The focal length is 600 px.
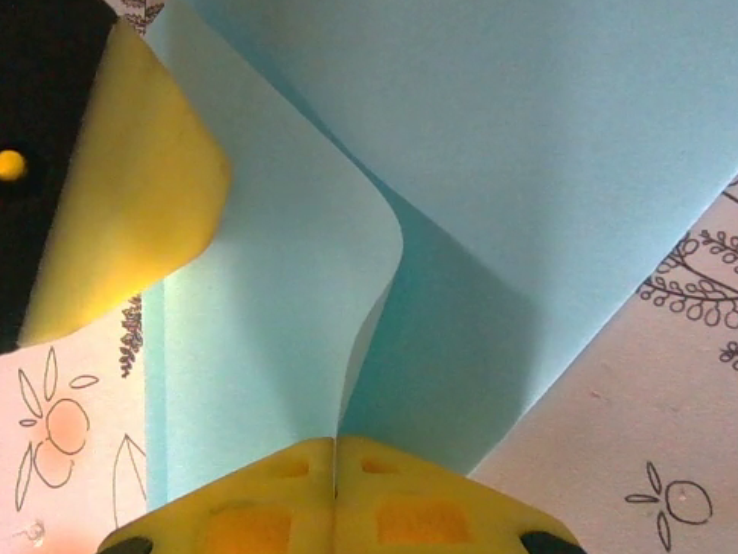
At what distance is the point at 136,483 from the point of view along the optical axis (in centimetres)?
10.8

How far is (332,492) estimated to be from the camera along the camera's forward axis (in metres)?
0.07

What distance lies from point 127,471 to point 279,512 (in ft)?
0.17

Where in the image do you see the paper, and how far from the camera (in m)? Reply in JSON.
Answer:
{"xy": [521, 107], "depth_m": 0.091}

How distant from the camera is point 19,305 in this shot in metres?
0.06

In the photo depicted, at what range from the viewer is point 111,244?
0.07 metres

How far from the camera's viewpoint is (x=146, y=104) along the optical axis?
6.2 cm

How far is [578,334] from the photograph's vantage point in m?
0.09

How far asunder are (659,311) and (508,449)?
2.9 centimetres

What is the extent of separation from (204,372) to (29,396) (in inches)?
1.63

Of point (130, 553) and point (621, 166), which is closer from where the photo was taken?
point (130, 553)

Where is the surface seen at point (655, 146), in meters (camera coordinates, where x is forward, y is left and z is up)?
(0.087, -0.041, 0.019)

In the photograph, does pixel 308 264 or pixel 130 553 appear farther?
pixel 308 264

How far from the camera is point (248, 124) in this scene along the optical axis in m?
0.10

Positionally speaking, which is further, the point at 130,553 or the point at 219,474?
the point at 219,474

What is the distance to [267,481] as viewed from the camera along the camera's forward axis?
7.7cm

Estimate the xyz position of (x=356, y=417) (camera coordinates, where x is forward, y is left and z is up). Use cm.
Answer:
(9.8, 0.2, -2.3)

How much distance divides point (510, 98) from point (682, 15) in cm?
2.6
